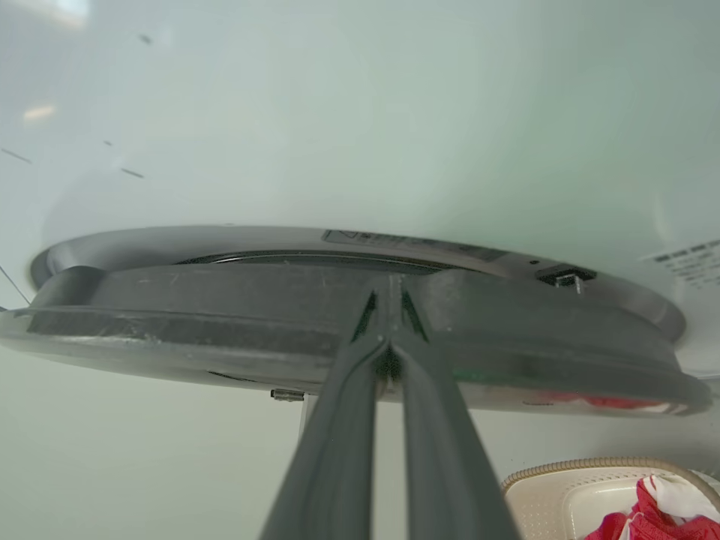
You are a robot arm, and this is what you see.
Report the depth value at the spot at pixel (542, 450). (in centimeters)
Approximately 61.1cm

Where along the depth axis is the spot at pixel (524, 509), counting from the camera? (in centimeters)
Approximately 55.9cm

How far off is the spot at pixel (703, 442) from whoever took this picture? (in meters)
Approximately 0.457m

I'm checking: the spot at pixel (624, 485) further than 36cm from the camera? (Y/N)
Y

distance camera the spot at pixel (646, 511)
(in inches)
Approximately 18.4in

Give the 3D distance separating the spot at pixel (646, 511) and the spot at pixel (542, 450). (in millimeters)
Approximately 165mm

